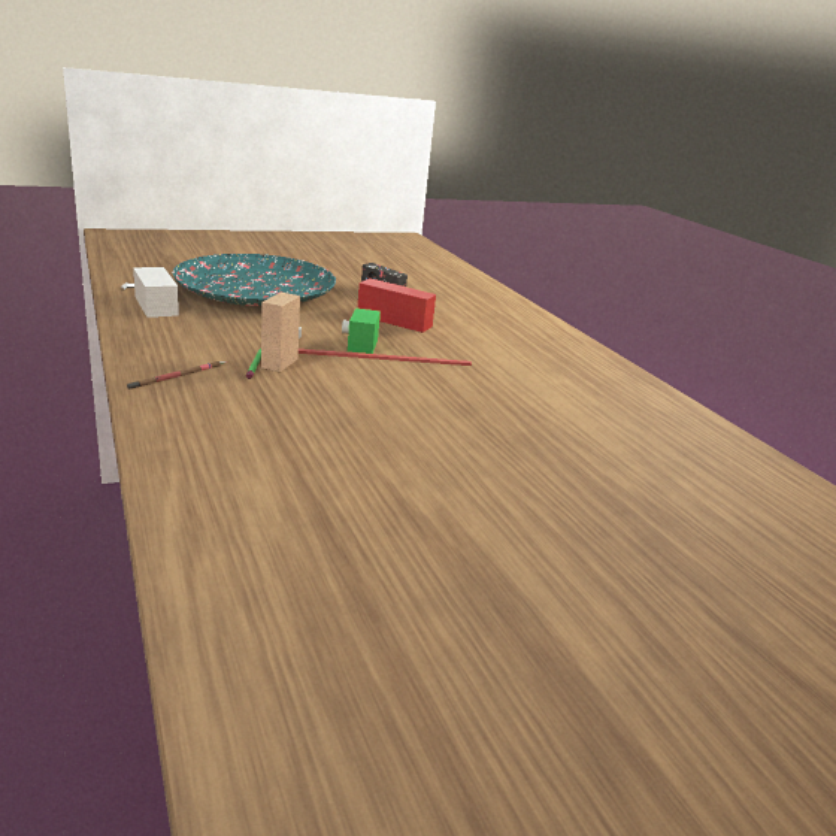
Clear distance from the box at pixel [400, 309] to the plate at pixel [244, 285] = 0.06 m
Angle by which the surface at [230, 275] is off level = 2 degrees
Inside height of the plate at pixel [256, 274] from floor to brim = 0.02 m
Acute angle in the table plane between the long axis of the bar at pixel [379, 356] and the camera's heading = 83 degrees
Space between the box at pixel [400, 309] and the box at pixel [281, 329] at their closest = 0.22 m
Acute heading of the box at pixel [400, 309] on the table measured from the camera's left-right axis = 26 degrees
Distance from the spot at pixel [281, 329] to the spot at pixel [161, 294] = 0.27 m
